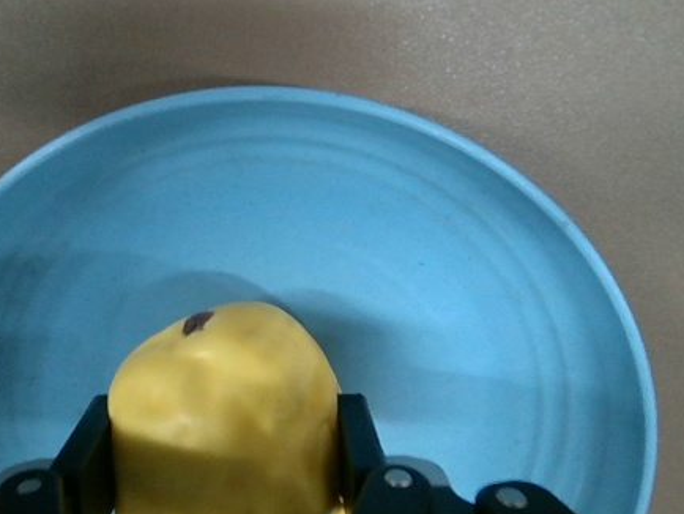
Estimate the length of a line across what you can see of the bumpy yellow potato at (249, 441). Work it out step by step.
Actual size ≈ 5.0 cm
Opposite edges: (114, 448), (334, 437)
Size in the image = sqrt((334 - 114)^2 + (448 - 437)^2) = 220 px
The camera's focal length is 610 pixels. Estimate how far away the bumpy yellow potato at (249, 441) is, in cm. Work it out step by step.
Distance from the camera = focal length * actual size / size in the image = 610 * 5.0 / 220 = 13.9 cm
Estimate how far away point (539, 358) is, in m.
0.157
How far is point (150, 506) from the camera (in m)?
0.132
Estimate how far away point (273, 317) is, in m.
0.147
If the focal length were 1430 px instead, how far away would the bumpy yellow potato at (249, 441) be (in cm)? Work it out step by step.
Distance from the camera = focal length * actual size / size in the image = 1430 * 5.0 / 220 = 32.5 cm
